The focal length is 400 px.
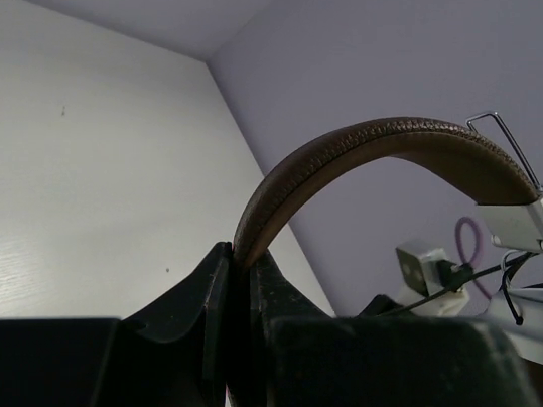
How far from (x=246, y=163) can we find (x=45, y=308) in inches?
21.55

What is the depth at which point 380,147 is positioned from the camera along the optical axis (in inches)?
5.27

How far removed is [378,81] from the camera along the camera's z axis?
2.558 feet

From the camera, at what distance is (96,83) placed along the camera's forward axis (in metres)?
0.584

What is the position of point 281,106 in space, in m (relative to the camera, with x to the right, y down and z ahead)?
(0.022, -0.214, 0.874)

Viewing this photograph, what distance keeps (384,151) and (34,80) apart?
51.1 cm

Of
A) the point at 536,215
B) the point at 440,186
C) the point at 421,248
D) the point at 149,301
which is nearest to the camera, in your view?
the point at 536,215

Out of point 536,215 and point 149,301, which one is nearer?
point 536,215

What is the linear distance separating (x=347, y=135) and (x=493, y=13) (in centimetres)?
72.2

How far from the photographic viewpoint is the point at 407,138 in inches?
5.40

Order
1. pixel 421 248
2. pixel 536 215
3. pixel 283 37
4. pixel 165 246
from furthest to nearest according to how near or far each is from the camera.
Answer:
pixel 283 37
pixel 165 246
pixel 421 248
pixel 536 215

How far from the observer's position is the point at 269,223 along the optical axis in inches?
5.02

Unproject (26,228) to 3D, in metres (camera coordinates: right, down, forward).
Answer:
(-0.251, 0.025, 0.391)

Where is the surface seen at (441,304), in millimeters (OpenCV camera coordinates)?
(139, 83, 325)

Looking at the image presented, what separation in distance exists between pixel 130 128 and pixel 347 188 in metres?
0.450

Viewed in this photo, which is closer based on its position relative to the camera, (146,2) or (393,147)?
(393,147)

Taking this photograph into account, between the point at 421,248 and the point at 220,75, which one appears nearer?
the point at 421,248

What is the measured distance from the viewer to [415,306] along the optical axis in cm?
32.8

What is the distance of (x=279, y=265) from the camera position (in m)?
0.763

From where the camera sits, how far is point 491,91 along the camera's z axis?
2.289 ft

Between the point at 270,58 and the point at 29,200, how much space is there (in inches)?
24.36

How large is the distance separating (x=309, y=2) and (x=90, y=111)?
0.520 metres

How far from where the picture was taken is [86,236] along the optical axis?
443 mm
